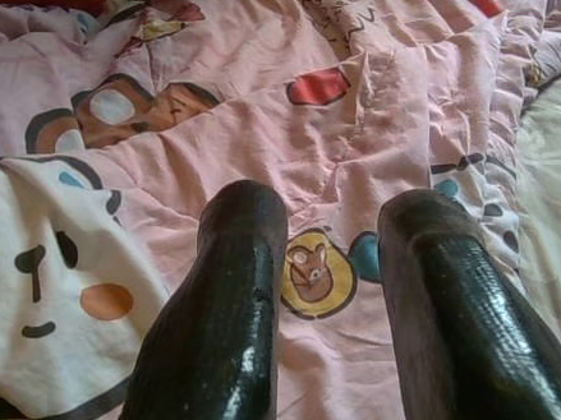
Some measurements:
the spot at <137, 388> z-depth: 6.6 centimeters.
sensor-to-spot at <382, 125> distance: 46.4 centimeters.
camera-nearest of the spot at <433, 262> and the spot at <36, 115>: The spot at <433, 262>.
